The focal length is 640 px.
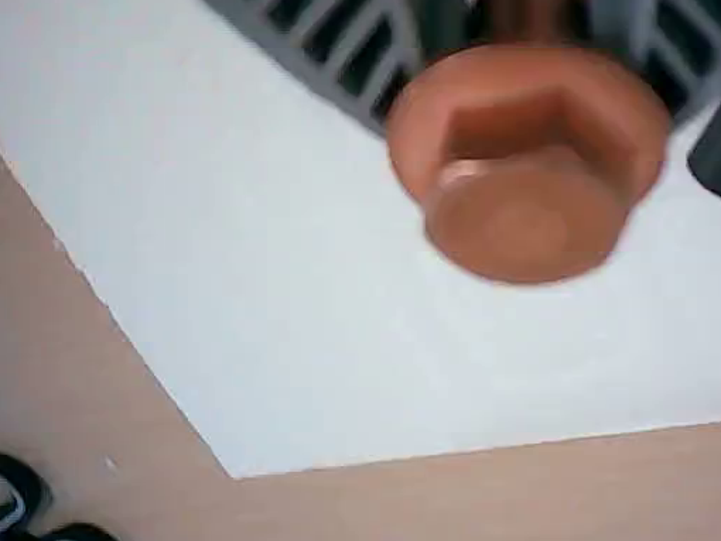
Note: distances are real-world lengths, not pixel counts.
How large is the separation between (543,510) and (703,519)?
73 millimetres

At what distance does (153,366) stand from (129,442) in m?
0.030

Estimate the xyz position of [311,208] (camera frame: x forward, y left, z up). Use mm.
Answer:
(256, 19, 25)

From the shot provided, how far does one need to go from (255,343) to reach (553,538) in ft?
0.456

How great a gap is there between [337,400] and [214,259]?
0.076m

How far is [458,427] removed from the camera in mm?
258

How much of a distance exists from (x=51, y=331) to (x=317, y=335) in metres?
0.101

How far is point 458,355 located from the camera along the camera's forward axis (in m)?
0.273

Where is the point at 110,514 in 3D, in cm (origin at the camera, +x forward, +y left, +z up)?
(21.1, 8.4, -8.2)

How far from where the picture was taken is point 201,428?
23.3 cm

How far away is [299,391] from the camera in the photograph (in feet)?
0.818

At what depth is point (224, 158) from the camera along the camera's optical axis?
0.250 m

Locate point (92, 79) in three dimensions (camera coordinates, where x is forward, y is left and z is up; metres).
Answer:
(0.239, 0.099, 0.070)

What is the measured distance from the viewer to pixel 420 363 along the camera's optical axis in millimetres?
267

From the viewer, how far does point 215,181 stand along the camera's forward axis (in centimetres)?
25.4

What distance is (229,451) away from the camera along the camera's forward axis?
9.10 inches

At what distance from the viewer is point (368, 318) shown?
270 mm

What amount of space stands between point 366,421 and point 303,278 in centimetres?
6.5
